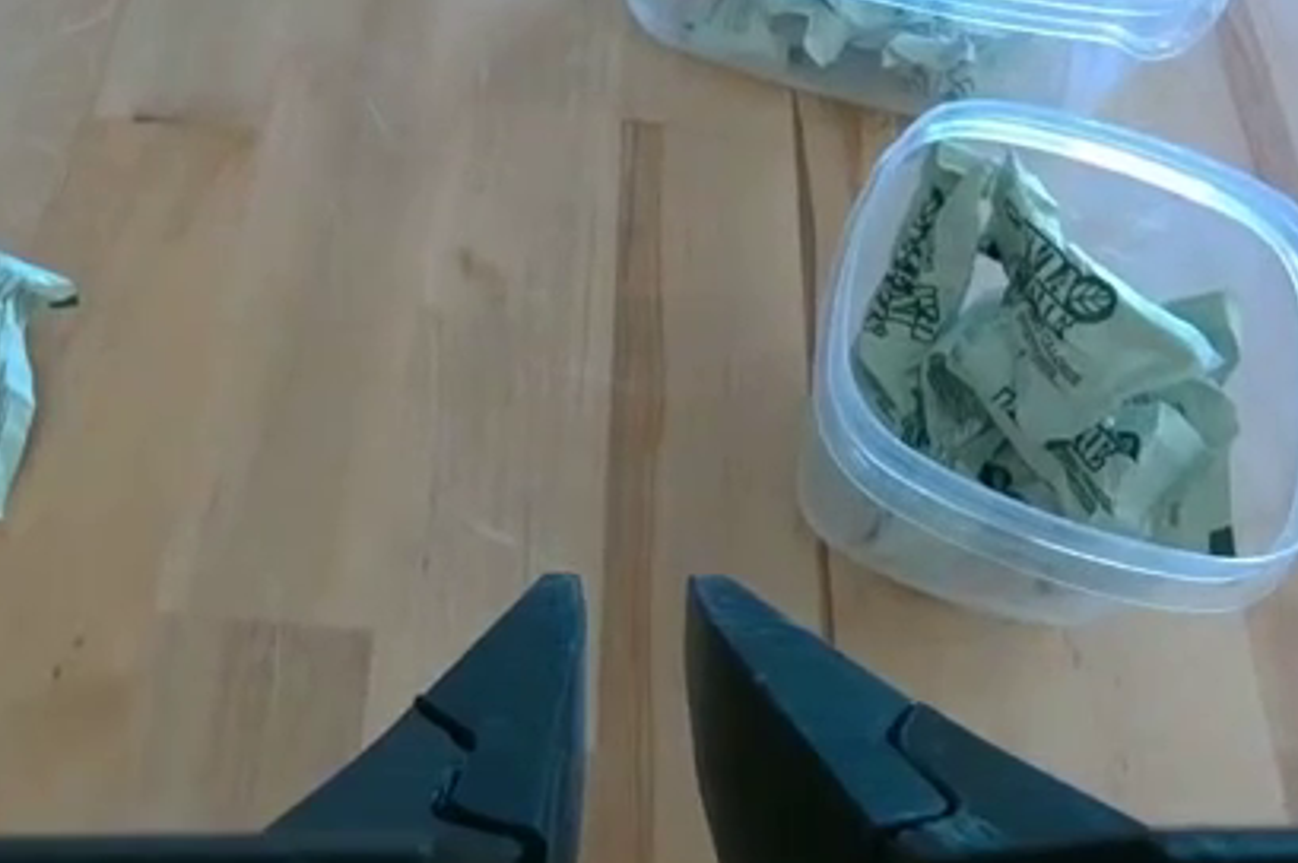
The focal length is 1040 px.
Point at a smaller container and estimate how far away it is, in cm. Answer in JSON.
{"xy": [1182, 223], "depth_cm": 18.8}
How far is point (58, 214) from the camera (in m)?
0.239
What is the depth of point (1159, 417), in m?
0.166
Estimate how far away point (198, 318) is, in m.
0.228
